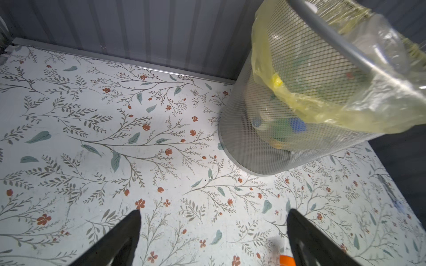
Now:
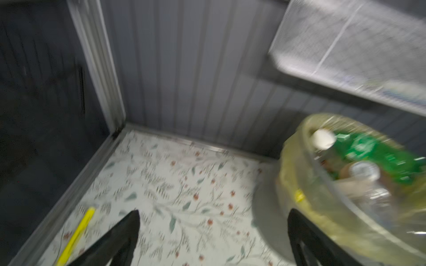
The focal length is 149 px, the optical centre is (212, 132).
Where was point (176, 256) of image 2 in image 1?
[126, 194]
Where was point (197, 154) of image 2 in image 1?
[143, 78]
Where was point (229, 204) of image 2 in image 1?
[192, 130]
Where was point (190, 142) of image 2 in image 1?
[132, 65]
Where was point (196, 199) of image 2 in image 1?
[146, 129]
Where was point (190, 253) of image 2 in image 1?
[145, 188]
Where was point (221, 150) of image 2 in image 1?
[177, 74]
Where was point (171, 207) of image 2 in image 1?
[112, 142]
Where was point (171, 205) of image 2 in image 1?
[110, 140]
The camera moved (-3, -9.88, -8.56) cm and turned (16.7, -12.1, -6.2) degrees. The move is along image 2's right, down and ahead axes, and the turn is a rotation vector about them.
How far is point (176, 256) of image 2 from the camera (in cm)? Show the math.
Same point in image 1: (126, 194)
Lens distortion: small, but non-square pixels can throw off triangulation
Depth ≈ 33.9 cm
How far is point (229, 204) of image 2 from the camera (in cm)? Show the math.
Same point in image 1: (192, 130)
Lens distortion: small, but non-square pixels can throw off triangulation
Depth ≈ 44.4 cm
